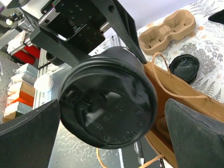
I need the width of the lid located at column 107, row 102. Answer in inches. 3.2 inches
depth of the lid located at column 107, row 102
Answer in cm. Roughly 14.6 centimetres.
